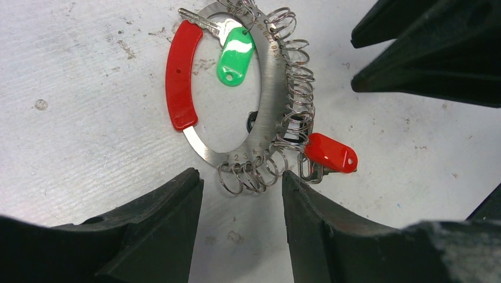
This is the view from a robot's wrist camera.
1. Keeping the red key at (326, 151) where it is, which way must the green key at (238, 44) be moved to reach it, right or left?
right
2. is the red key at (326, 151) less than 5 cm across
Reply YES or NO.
YES
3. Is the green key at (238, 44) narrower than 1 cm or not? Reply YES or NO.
NO
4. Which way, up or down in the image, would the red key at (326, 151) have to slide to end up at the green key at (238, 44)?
up
